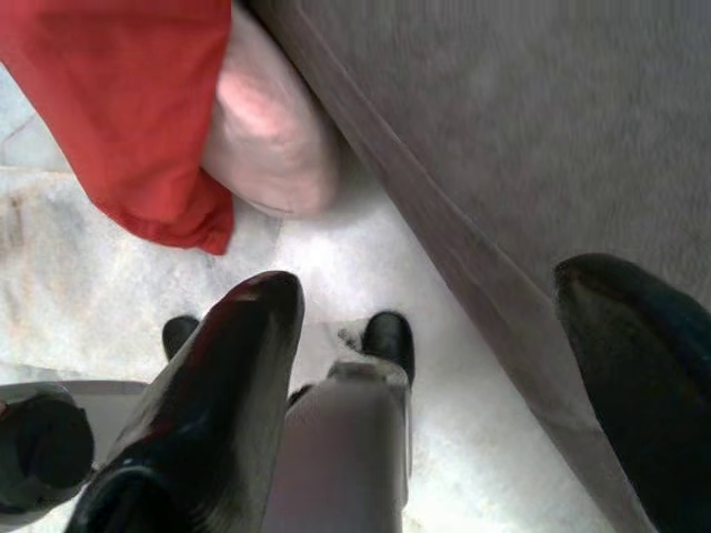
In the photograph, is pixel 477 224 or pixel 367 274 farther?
pixel 367 274

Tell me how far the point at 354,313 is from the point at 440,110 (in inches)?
17.75

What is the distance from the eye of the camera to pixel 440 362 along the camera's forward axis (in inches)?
24.82

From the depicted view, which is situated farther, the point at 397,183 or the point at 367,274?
the point at 367,274

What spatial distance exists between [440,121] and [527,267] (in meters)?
0.091

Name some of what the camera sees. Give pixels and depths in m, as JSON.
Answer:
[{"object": "marble floor", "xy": [466, 444], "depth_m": 0.629}, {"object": "grey sofa", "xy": [499, 133], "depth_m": 0.222}, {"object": "pink cushion", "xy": [268, 140], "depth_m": 0.353}, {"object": "red pillow", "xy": [121, 100], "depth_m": 0.282}]

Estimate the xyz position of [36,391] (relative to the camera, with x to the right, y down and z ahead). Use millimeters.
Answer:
(-264, 112, 375)

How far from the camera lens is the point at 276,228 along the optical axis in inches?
26.22

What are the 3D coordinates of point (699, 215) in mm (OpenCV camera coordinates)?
(161, -20, 204)

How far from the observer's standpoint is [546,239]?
0.231 metres

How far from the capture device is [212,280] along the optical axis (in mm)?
687

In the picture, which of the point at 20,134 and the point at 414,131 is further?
the point at 20,134

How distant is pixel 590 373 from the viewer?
3.38 inches

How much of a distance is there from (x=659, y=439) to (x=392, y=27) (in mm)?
216

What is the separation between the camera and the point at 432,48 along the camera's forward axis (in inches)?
8.71

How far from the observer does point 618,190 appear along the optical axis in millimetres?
211

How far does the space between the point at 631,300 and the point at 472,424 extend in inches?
24.02

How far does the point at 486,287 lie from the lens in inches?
10.64
